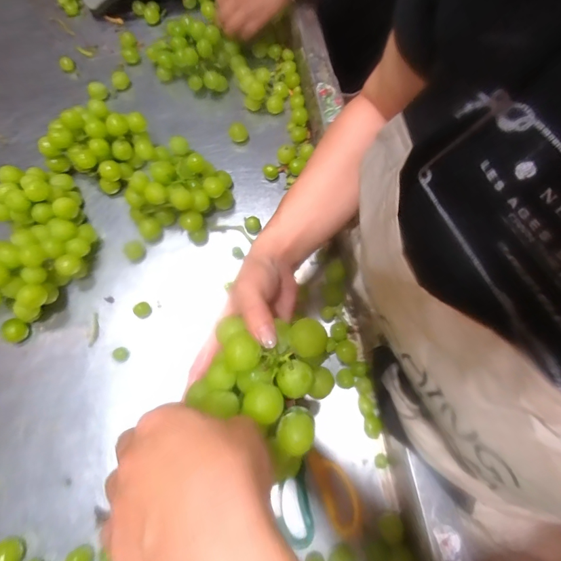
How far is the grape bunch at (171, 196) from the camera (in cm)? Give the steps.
Edges: (123, 193), (233, 193)
Actual span ~ 14.5 cm
Apparent span = 233 - 123 = 110 px
Focal length ~ 380 px
Distance from the camera = focal length * actual span / apparent span = 380 * 14.5 / 110 = 50.1 cm
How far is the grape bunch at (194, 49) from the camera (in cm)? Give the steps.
Edges: (146, 54), (230, 54)
Actual span ~ 13.0 cm
Apparent span = 230 - 146 = 84 px
Distance from the camera = focal length * actual span / apparent span = 380 * 13.0 / 84 = 58.8 cm
